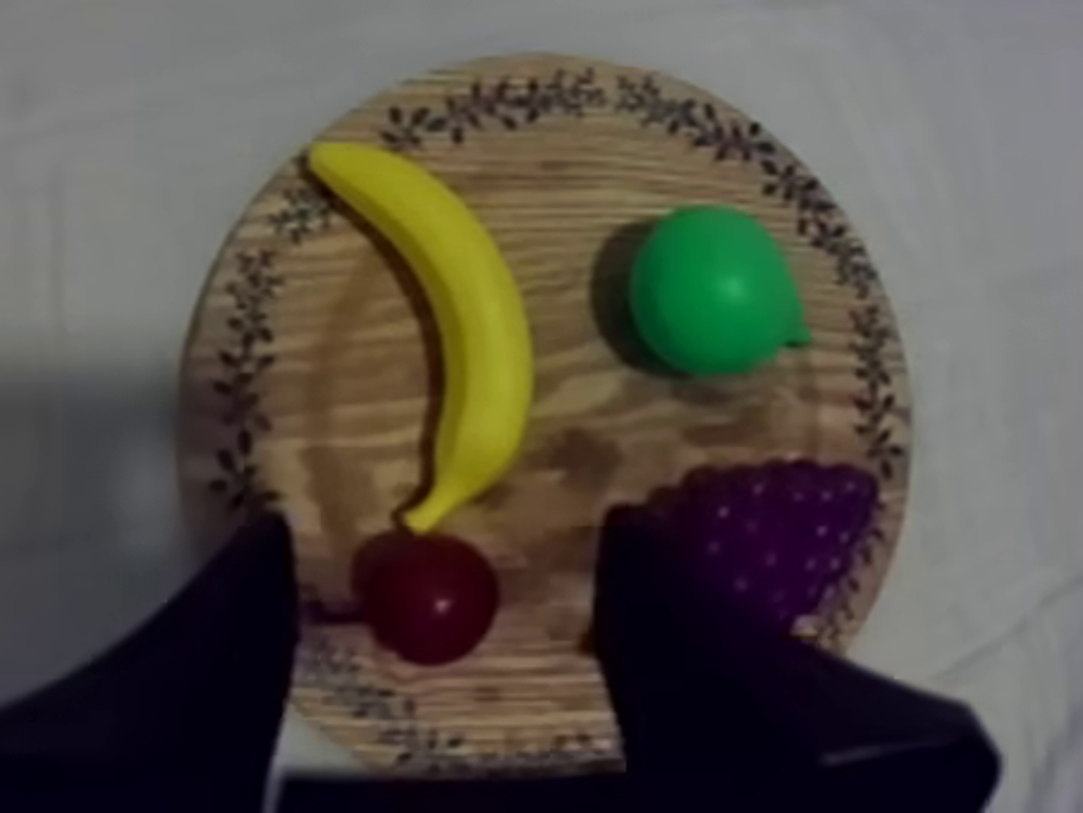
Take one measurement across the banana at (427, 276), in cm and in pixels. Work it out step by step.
Real size ≈ 13.7 cm
Opposite edges: (394, 153), (484, 488)
Size in the image = sqrt((484 - 394)^2 + (488 - 153)^2) = 347 px
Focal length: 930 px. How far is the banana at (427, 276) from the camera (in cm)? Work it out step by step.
Distance from the camera = focal length * real size / size in the image = 930 * 13.7 / 347 = 36.7 cm
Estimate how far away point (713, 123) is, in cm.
40.8
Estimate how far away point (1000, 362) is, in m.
0.43
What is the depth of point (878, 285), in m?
0.41
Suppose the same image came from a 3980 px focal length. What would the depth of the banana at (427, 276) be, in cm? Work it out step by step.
Distance from the camera = focal length * real size / size in the image = 3980 * 13.7 / 347 = 157.1 cm
